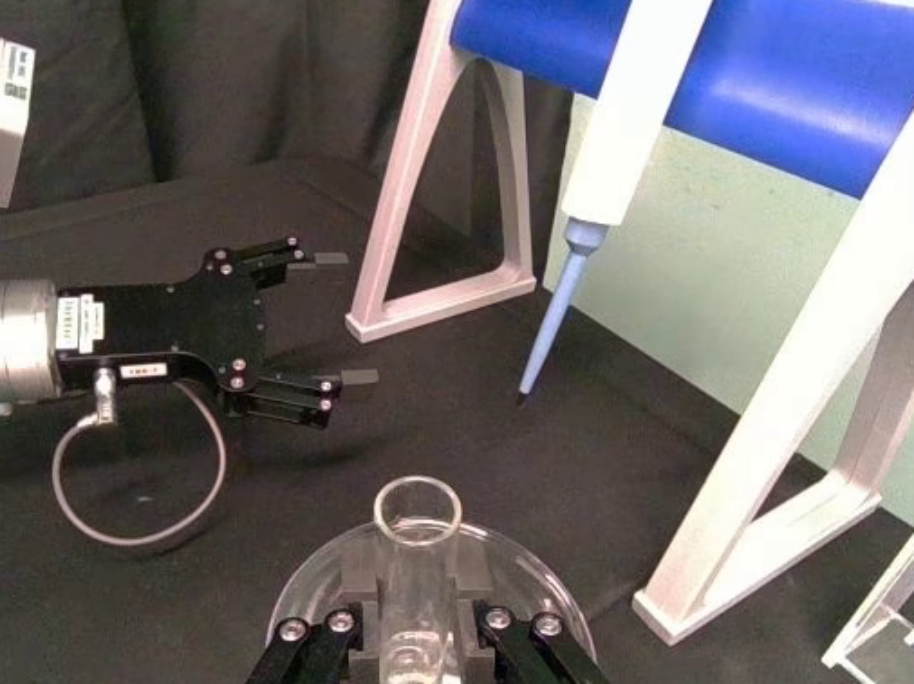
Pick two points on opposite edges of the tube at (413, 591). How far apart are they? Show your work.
Physical span ≈ 1.6 cm
Opposite edges: (380, 591), (452, 591)
Span in the image = 452 - 380 = 72 px
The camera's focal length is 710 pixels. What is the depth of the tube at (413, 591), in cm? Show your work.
Depth = focal length · physical span / span in the image = 710 · 1.6 / 72 = 15.8 cm
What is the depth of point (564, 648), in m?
0.139
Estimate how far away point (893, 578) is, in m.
0.290
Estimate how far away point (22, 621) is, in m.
0.338
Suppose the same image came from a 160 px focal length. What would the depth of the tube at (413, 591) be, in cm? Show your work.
Depth = focal length · physical span / span in the image = 160 · 1.6 / 72 = 3.6 cm
